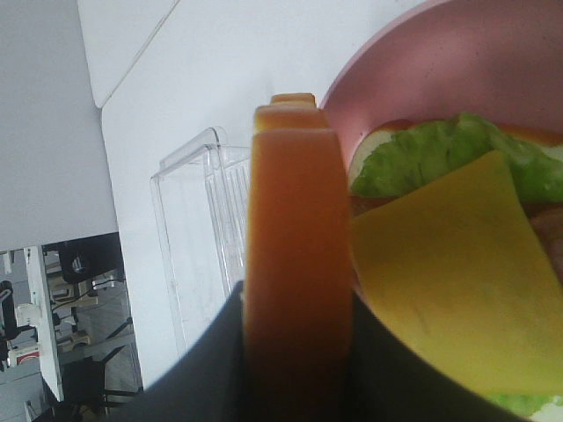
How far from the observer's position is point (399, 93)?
0.202 meters

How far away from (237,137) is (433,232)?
210 mm

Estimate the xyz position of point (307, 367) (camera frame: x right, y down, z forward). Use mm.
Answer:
(4, 30, 78)

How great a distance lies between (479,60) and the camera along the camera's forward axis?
0.173 metres

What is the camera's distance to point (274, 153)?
0.084 m

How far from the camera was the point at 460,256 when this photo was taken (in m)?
0.160

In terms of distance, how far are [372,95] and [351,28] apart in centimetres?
5.1

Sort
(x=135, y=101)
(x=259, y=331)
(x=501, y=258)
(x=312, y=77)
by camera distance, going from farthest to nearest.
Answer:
(x=135, y=101) > (x=312, y=77) > (x=501, y=258) > (x=259, y=331)

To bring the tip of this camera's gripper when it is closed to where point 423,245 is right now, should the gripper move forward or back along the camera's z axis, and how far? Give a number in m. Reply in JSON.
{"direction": "forward", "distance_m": 0.052}

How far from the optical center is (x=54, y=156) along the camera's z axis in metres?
0.649

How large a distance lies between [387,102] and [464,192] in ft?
0.226

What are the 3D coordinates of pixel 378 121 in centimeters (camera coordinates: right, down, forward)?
(4.7, -3.6, 21.6)

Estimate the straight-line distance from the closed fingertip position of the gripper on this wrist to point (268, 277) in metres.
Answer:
0.046

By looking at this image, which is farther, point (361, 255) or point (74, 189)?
point (74, 189)

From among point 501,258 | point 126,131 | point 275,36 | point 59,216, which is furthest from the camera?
point 59,216

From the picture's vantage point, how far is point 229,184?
36.5 cm

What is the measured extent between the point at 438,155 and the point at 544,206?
0.136 feet

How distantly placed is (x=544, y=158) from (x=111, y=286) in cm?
386.0

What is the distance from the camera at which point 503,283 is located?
0.149 meters

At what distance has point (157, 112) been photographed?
475mm

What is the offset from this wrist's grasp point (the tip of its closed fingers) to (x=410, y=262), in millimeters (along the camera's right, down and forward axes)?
(52, -4, 58)

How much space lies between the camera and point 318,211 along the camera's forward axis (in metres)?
0.080

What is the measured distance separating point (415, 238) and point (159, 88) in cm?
36.5

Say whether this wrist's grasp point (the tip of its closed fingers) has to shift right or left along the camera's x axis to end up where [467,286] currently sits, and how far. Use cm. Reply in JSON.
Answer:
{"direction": "right", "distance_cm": 6.7}

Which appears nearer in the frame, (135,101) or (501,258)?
(501,258)

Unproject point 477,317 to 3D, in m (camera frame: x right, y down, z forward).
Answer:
(0.071, 0.045, 0.162)

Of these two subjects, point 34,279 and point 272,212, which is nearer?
point 272,212
